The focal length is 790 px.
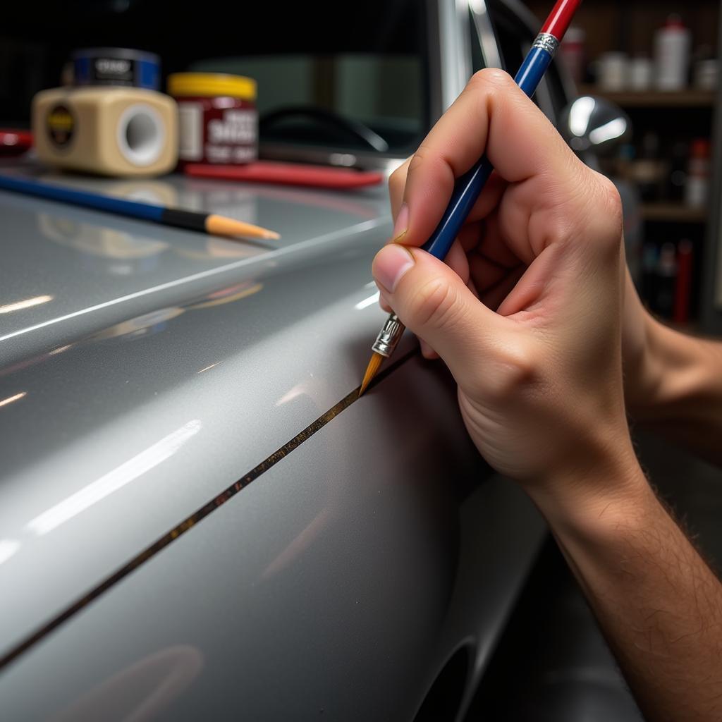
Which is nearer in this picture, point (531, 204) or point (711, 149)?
point (531, 204)

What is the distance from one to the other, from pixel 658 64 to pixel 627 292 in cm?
281

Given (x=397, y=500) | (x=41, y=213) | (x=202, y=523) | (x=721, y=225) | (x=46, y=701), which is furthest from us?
(x=721, y=225)

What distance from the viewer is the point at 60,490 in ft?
0.91

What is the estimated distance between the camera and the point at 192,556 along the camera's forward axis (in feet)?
0.97

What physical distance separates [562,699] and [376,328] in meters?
0.49

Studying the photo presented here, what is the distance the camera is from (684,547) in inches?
19.9

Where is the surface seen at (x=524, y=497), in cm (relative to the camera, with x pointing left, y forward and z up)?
(-13, 64, -11)

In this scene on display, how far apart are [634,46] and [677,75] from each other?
375 mm

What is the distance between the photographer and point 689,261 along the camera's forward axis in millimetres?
3135

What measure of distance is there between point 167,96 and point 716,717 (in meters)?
0.89

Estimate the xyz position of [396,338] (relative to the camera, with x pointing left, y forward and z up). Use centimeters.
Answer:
(-2, 44, 1)

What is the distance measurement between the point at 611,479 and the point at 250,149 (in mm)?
720

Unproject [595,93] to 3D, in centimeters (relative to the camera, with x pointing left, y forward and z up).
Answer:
(-94, 316, 108)

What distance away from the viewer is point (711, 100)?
9.55 ft

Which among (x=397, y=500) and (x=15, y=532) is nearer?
(x=15, y=532)

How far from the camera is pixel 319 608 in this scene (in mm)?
347

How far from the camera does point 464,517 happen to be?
0.49 metres

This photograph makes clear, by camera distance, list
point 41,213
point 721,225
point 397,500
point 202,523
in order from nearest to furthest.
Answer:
point 202,523 → point 397,500 → point 41,213 → point 721,225

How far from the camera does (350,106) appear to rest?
1.17 meters

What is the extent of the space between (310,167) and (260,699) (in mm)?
823

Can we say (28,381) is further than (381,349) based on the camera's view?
No

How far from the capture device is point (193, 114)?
1.02m
